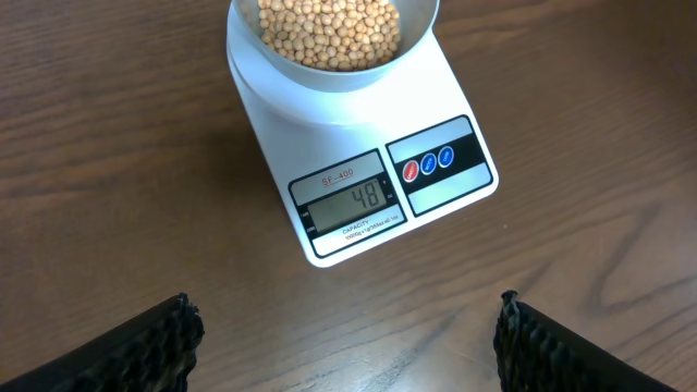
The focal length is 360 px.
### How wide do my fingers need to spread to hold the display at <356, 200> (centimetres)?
1.9 centimetres.

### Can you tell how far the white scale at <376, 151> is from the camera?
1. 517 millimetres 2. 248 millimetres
2.

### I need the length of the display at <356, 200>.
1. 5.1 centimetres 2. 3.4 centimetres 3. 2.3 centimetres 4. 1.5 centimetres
1.

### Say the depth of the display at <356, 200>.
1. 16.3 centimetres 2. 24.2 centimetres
2.

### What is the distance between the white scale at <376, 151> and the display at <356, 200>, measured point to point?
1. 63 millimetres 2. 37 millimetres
2.

